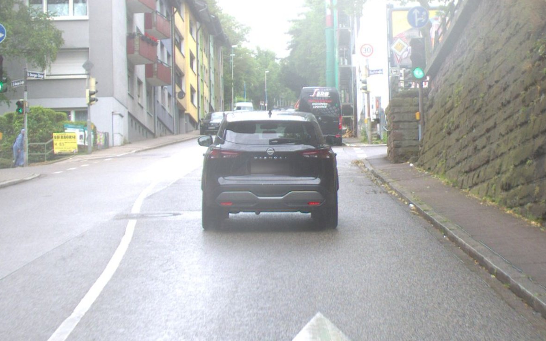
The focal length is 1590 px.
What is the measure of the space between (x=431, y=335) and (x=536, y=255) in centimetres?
501

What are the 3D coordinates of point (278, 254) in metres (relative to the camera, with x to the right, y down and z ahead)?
(0.06, 0.94, 18.00)

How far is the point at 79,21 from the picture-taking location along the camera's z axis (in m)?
75.9

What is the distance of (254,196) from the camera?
20353 mm

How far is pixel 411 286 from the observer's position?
47.7ft

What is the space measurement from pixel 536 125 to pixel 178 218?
5.52 m

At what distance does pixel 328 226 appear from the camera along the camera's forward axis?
20.4 metres

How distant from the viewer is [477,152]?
30.3 meters

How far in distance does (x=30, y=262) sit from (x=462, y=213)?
312 inches

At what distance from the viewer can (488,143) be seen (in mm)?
28676

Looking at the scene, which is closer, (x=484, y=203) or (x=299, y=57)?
(x=299, y=57)

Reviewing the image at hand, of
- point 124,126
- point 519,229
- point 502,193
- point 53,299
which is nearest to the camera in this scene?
point 53,299

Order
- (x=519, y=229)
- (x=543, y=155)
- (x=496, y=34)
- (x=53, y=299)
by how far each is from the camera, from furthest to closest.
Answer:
(x=496, y=34), (x=543, y=155), (x=519, y=229), (x=53, y=299)

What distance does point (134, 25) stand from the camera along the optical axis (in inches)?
3080

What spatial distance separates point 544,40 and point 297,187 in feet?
15.4

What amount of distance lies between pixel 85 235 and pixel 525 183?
6.31 m

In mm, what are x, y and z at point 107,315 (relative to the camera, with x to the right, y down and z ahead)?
(-1323, 1151, 12843)

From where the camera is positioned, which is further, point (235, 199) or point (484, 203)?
point (484, 203)

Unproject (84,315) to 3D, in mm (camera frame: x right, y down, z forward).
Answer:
(-1490, 1138, 12704)

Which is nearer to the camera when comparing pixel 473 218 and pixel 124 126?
pixel 473 218

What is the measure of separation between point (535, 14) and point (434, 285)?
864 centimetres

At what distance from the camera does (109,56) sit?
75.7 metres

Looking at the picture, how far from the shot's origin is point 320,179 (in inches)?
805
